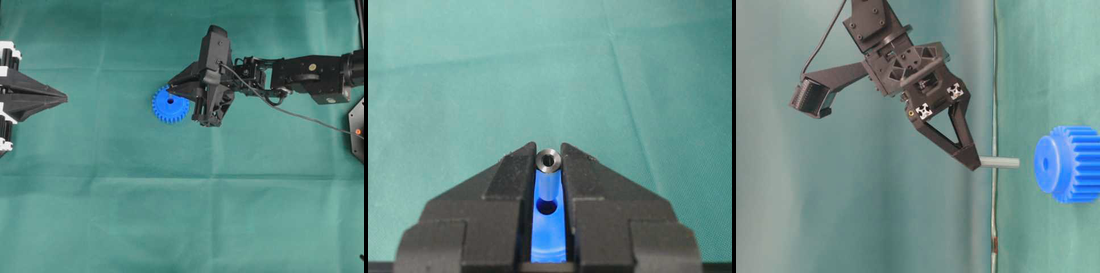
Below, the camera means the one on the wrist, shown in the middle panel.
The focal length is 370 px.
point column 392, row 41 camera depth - 13.8 inches
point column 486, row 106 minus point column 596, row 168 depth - 7.7 inches
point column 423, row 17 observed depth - 14.2 inches
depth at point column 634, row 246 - 3.1 inches
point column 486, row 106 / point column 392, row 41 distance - 4.7 inches
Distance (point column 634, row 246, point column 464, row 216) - 1.5 inches
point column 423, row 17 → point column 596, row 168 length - 12.1 inches
